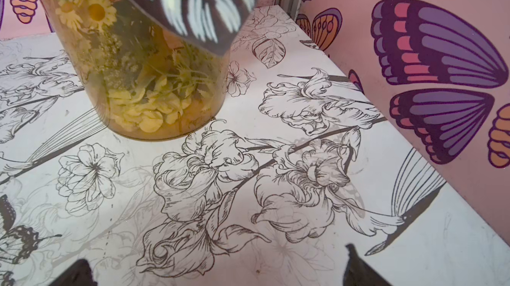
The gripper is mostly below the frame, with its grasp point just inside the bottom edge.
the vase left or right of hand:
left
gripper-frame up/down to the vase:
up 2.6 centimeters
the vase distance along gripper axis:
13.7 centimeters
